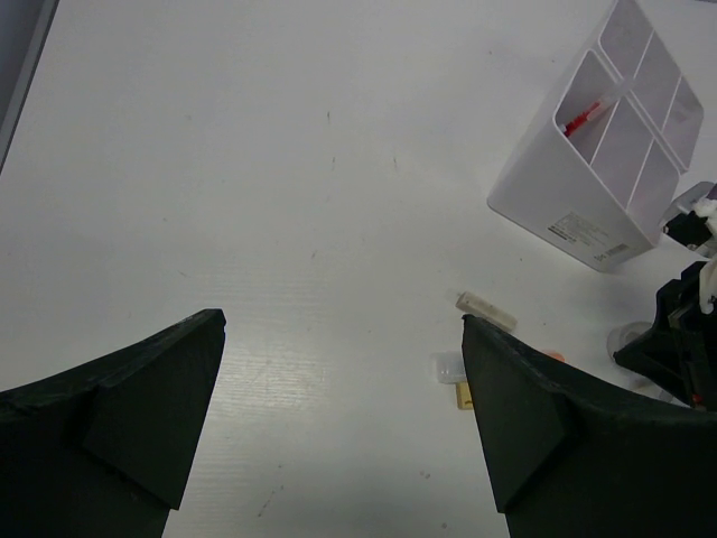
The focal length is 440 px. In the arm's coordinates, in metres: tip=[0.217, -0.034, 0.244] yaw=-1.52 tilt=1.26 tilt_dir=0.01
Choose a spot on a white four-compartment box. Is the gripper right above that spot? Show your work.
White four-compartment box: pixel (560, 191)
Going straight down, the gripper lands at: (311, 394)
Gap right in the image ≈ 0.204 m
Gap up in the image ≈ 0.169 m
Image right, in the arm's axes = (cos(yaw), sin(yaw)) = (cos(-1.52), sin(-1.52)) = (0.051, -0.999)
Image up, in the arm's axes = (-sin(yaw), cos(yaw)) = (0.999, 0.051)
Move = gap right × image right + gap up × image up = 0.204 × (0.051, -0.999) + 0.169 × (0.999, 0.051) = (0.179, -0.195) m
New position = tip + move = (0.217, -0.034) + (0.179, -0.195) = (0.396, -0.229) m
Length of the move = √(0.179² + (-0.195)²) = 0.265 m
Lined up (within 0.02 m)? 0.265 ≥ 0.02, so no
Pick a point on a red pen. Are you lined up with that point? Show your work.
Red pen: pixel (583, 116)
Going straight down, the gripper lands at: (311, 394)
Gap right in the image ≈ 0.226 m
Gap up in the image ≈ 0.238 m
Image right, in the arm's axes = (cos(yaw), sin(yaw)) = (cos(-1.52), sin(-1.52)) = (0.051, -0.999)
Image up, in the arm's axes = (-sin(yaw), cos(yaw)) = (0.999, 0.051)
Move = gap right × image right + gap up × image up = 0.226 × (0.051, -0.999) + 0.238 × (0.999, 0.051) = (0.249, -0.214) m
New position = tip + move = (0.217, -0.034) + (0.249, -0.214) = (0.466, -0.248) m
Length of the move = √(0.249² + (-0.214)²) = 0.328 m
Lined up (within 0.02 m)? 0.328 ≥ 0.02, so no
